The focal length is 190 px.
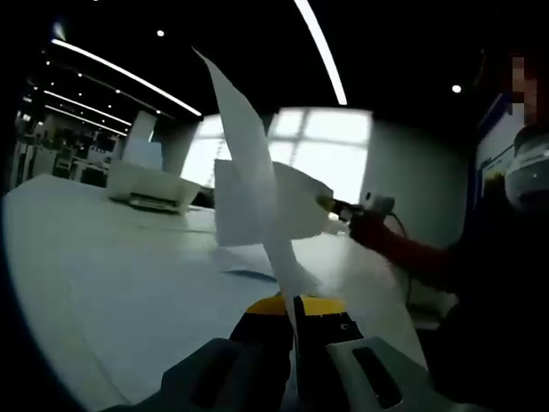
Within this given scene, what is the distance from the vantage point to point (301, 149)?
288.7 centimetres

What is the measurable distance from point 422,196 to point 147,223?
9.147 ft

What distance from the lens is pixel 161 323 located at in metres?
0.125

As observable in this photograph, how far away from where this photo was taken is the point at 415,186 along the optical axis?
201.1cm

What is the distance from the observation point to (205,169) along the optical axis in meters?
3.915

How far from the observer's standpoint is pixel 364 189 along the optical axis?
7.709 ft

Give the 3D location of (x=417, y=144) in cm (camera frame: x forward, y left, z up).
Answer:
(205.0, -207.2, 91.9)

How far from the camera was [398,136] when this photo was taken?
2208mm

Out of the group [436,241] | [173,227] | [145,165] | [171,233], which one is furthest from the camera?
[436,241]

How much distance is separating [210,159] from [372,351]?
13.920 feet

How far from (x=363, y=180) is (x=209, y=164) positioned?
3.094 metres

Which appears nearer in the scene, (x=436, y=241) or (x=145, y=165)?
(x=145, y=165)

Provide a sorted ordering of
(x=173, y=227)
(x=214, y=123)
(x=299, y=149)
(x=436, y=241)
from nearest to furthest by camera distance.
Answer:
(x=173, y=227), (x=436, y=241), (x=299, y=149), (x=214, y=123)

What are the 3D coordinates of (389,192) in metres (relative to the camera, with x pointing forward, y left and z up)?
(2.184, -1.535, 0.184)

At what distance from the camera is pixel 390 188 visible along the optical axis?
7.168 feet

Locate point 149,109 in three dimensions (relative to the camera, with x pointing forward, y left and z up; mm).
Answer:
(4218, 3876, 2917)

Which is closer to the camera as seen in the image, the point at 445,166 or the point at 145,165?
the point at 145,165

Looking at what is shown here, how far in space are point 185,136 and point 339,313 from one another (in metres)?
5.587

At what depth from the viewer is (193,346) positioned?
114mm

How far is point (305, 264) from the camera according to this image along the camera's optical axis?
497 millimetres

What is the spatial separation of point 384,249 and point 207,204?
226.3 centimetres

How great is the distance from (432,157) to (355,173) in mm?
1267

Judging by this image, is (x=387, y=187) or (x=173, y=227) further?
(x=387, y=187)
